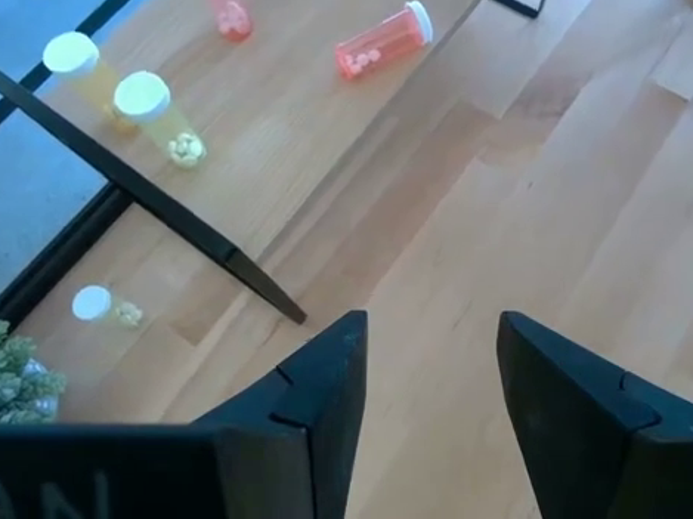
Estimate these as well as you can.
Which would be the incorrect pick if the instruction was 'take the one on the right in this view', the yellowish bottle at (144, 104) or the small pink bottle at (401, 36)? the yellowish bottle
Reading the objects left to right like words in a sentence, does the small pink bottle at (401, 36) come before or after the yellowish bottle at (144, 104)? after
